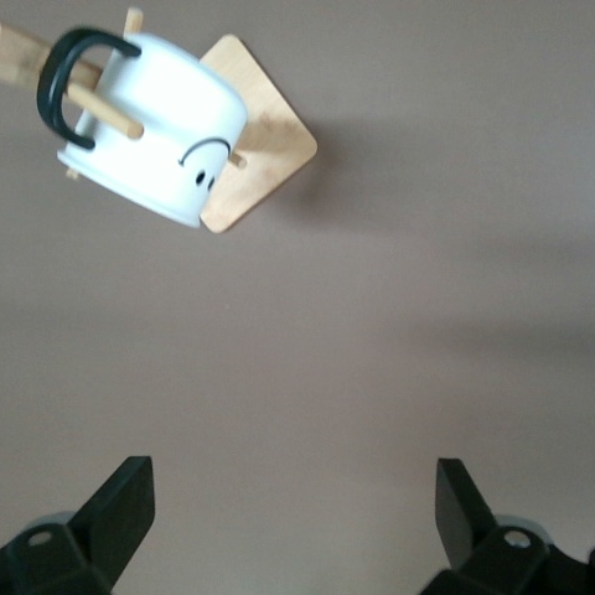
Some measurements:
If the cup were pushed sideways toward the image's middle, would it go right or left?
right
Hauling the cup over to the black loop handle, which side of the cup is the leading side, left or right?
left
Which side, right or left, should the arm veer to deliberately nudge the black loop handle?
left
